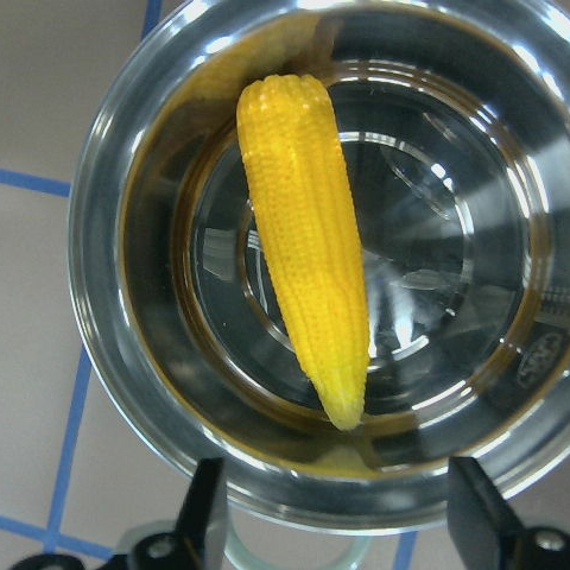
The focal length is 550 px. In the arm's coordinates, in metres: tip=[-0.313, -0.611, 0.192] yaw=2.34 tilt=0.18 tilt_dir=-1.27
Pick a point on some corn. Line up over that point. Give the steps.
Corn: pixel (301, 195)
Spot straight below the gripper: (353, 402)
Error right in the image ≈ -0.024 m
Error up in the image ≈ 0.098 m
Image right, in the arm's axes = (cos(yaw), sin(yaw)) = (cos(2.34), sin(2.34)) = (-0.696, 0.718)
Image up, in the arm's axes = (-sin(yaw), cos(yaw)) = (-0.718, -0.696)
Move = error right × image right + error up × image up = -0.024 × (-0.696, 0.718) + 0.098 × (-0.718, -0.696) = (-0.054, -0.085) m
Goal = tip + move = (-0.313, -0.611) + (-0.054, -0.085) = (-0.367, -0.696) m
Length of the move = √((-0.054)² + (-0.085)²) = 0.101 m
Lined up already (within 0.02 m)? 0.101 ≥ 0.02, so no
